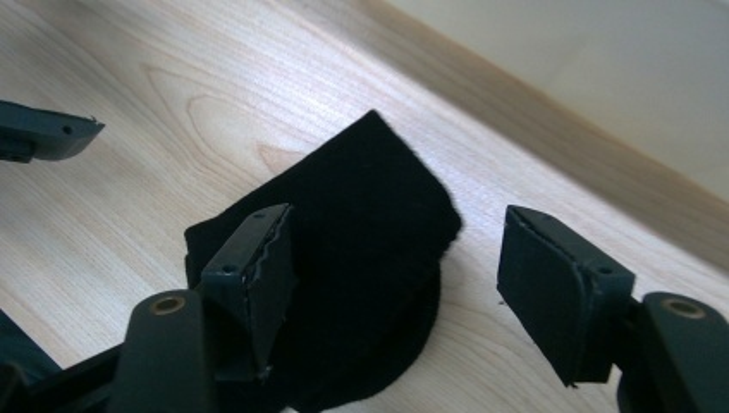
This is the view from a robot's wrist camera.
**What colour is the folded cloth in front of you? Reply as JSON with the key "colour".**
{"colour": "black"}

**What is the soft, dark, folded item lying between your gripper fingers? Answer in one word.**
Cloth

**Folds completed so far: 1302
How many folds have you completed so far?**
I have completed 1302 folds so far.

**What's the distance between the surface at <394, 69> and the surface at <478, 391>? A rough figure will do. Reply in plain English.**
distance from the surface at <394, 69> to the surface at <478, 391> is roughly 5 in

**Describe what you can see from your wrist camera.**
I see a dark folded piece of fabric lying on a pale wood-grain surface, with my two gripper fingers on either side of the view. Part of another dark object pokes in from the left edge, and a plain pale area lies beyond the wooden surface at the top right.

